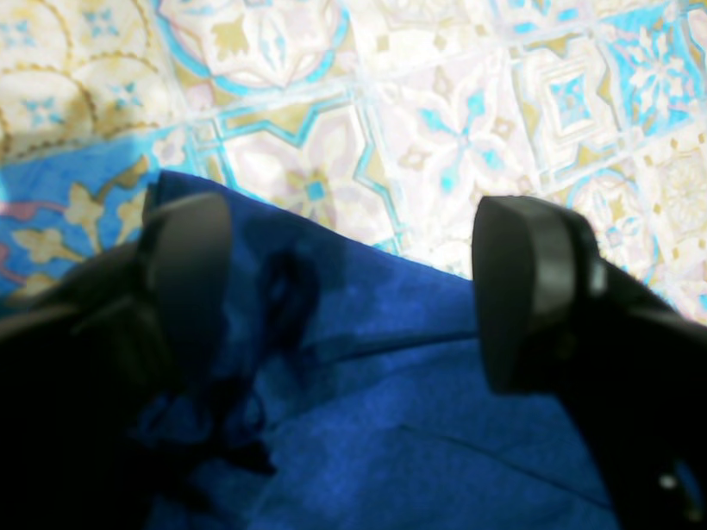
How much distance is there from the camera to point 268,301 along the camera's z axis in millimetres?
195

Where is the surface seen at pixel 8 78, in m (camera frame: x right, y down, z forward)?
(-0.121, -0.065, 0.165)

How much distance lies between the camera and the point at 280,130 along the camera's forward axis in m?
0.205

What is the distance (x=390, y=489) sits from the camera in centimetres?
20.4

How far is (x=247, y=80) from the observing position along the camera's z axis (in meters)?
0.200

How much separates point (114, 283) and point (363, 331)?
0.475ft

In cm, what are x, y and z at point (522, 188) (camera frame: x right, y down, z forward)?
(9.5, -4.3, 26.0)

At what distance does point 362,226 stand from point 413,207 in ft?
0.098

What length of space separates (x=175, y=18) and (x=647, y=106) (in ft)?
0.970

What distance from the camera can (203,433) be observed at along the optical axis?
0.576 ft

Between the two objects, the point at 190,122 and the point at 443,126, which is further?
the point at 443,126

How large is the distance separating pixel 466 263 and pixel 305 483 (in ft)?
0.418

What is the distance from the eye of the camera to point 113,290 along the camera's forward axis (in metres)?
0.071

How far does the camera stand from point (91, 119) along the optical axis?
0.175 metres

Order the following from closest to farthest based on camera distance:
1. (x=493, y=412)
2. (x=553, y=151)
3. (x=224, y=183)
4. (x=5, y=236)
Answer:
1. (x=5, y=236)
2. (x=224, y=183)
3. (x=493, y=412)
4. (x=553, y=151)

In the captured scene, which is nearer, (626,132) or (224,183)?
(224,183)

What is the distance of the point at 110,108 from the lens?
0.584 feet

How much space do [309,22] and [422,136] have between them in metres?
0.075

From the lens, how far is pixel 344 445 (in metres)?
0.200

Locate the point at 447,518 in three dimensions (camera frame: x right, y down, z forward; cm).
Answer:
(4.3, 11.6, 21.5)

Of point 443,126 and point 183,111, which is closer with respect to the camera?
point 183,111

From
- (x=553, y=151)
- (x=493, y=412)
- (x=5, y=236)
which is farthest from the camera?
(x=553, y=151)

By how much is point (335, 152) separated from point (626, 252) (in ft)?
0.661
